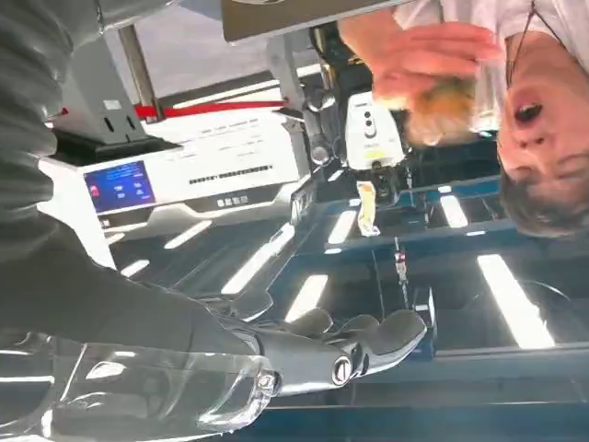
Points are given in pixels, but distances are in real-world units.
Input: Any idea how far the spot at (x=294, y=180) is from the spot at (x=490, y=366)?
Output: 19 feet
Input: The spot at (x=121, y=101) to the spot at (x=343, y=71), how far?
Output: 4 feet
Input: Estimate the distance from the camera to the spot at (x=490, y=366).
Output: 7 feet
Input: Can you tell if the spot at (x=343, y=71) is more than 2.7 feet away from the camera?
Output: yep
